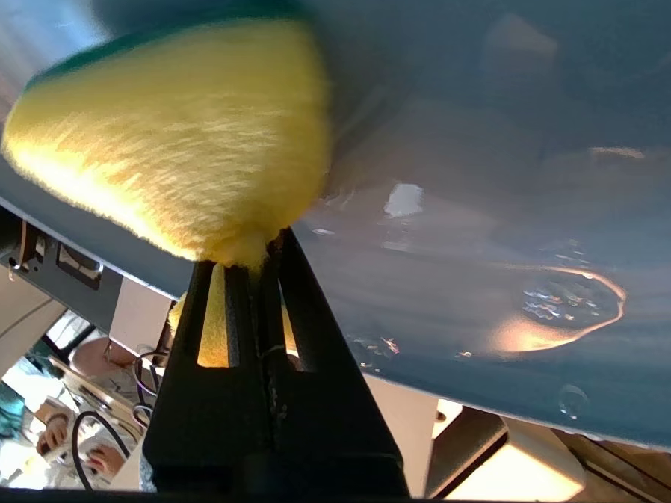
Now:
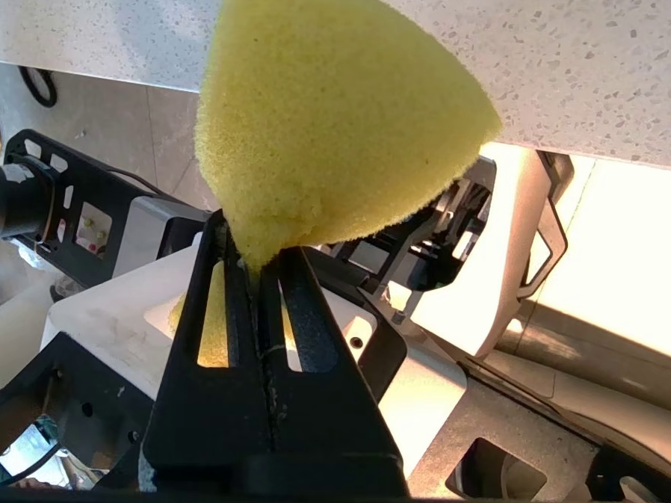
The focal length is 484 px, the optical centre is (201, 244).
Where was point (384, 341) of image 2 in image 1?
[477, 419]
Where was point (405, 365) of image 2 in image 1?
[506, 453]
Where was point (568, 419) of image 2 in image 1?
out of view
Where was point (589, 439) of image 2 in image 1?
out of view
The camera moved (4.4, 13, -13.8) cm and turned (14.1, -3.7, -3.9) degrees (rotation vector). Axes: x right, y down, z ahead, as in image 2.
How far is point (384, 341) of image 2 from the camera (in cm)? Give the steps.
Match in image 1: (477, 419)
Lens distortion: small
Without the rotation = (477, 419) rotated by (-14.1, 3.7, 3.9) degrees = (545, 607)
Parallax in y = 607 - 341 = 266 px
Pixels from centre = 607 - 244 = 363 px
Depth = (focal length * move down - pixels from centre * move ahead) / parallax = (484 * 13 - 363 * (-13.8)) / 266 = (6292 - (-5009.4)) / 266 = 11301.4 / 266 = 42.5 cm
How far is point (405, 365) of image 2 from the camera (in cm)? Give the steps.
Match in image 1: (506, 453)
Lens distortion: small
Without the rotation = (506, 453) rotated by (-14.1, 3.7, 3.9) degrees = (586, 658)
Parallax in y = 658 - 365 = 293 px
Pixels from centre = 658 - 244 = 414 px
Depth = (focal length * move down - pixels from centre * move ahead) / parallax = (484 * 13 - 414 * (-13.8)) / 293 = (6292 - (-5713.2)) / 293 = 12005.2 / 293 = 41.0 cm
